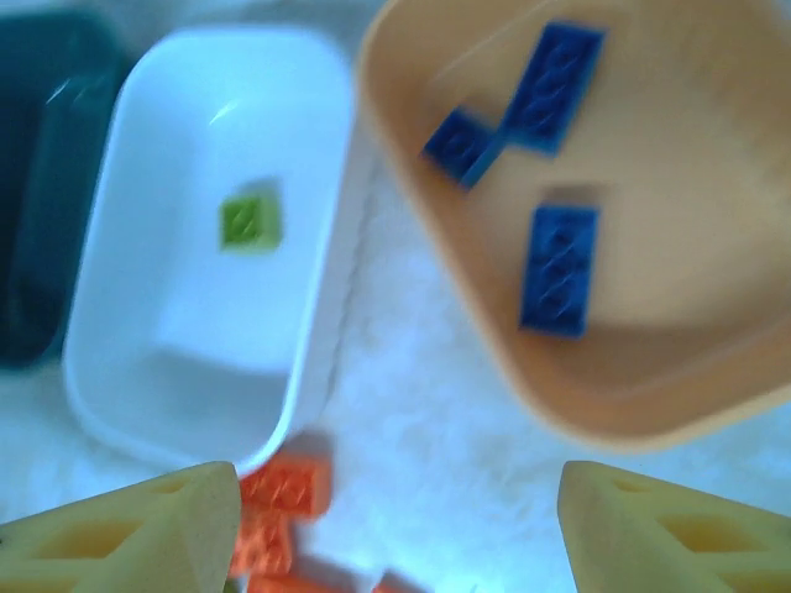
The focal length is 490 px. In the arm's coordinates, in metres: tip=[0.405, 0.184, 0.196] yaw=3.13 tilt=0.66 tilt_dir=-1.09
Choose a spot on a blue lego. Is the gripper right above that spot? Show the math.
Blue lego: pixel (559, 266)
Spot straight below the gripper: (513, 402)
Offset right in the picture ≈ 0.028 m
Offset up in the picture ≈ 0.070 m
Picture right, in the arm's axes = (cos(yaw), sin(yaw)) = (cos(3.13), sin(3.13)) = (-1.000, 0.012)
Picture up, in the arm's axes = (-sin(yaw), cos(yaw)) = (-0.012, -1.000)
Move = offset right × picture right + offset up × picture up = 0.028 × (-1.000, 0.012) + 0.070 × (-0.012, -1.000) = (-0.029, -0.070) m
Target = tip + move = (0.405, 0.184) + (-0.029, -0.070) = (0.376, 0.114) m
Length of the move = √((-0.029)² + (-0.070)²) = 0.076 m
Lined up (within 0.02 m)? 0.076 ≥ 0.02, so no
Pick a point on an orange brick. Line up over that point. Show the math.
Orange brick: pixel (292, 484)
Spot straight below the gripper: (513, 402)
Offset right in the picture ≈ -0.126 m
Offset up in the picture ≈ -0.049 m
Picture right, in the arm's axes = (cos(yaw), sin(yaw)) = (cos(3.13), sin(3.13)) = (-1.000, 0.012)
Picture up, in the arm's axes = (-sin(yaw), cos(yaw)) = (-0.012, -1.000)
Move = offset right × picture right + offset up × picture up = -0.126 × (-1.000, 0.012) + (-0.049) × (-0.012, -1.000) = (0.127, 0.047) m
Target = tip + move = (0.405, 0.184) + (0.127, 0.047) = (0.532, 0.231) m
Length of the move = √(0.127² + 0.047²) = 0.135 m
Lined up before moving (within 0.02 m)? 0.135 ≥ 0.02, so no
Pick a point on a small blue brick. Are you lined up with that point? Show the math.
Small blue brick: pixel (559, 73)
Spot straight below the gripper: (513, 402)
Offset right in the picture ≈ 0.033 m
Offset up in the picture ≈ 0.170 m
Picture right, in the arm's axes = (cos(yaw), sin(yaw)) = (cos(3.13), sin(3.13)) = (-1.000, 0.012)
Picture up, in the arm's axes = (-sin(yaw), cos(yaw)) = (-0.012, -1.000)
Move = offset right × picture right + offset up × picture up = 0.033 × (-1.000, 0.012) + 0.170 × (-0.012, -1.000) = (-0.035, -0.170) m
Target = tip + move = (0.405, 0.184) + (-0.035, -0.170) = (0.370, 0.014) m
Length of the move = √((-0.035)² + (-0.170)²) = 0.174 m
Lined up (within 0.02 m)? 0.174 ≥ 0.02, so no
